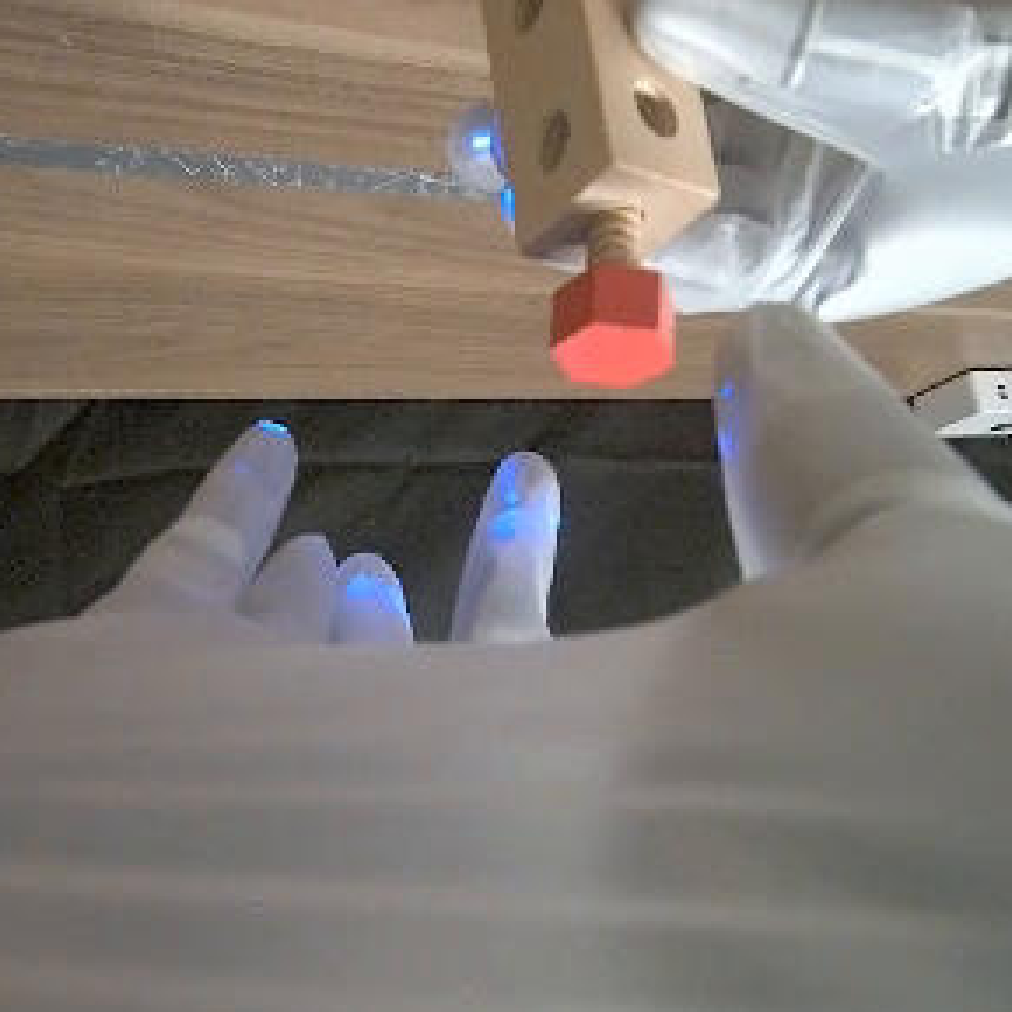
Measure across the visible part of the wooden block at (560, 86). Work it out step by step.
Physical size ≈ 3.7 cm
Edge pixels: (495, 97), (665, 70)
Size in the image = √((665 − 495)² + (97 − 70)²) = 172 px
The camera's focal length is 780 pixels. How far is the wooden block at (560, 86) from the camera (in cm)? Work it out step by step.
Distance = focal length × physical size ÷ size in the image = 780 × 3.7 ÷ 172 = 16.8 cm
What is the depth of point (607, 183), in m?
0.157
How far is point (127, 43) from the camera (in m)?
0.307
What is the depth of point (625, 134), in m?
0.155
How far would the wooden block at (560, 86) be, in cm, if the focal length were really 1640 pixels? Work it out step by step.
Distance = focal length × physical size ÷ size in the image = 1640 × 3.7 ÷ 172 = 35.3 cm
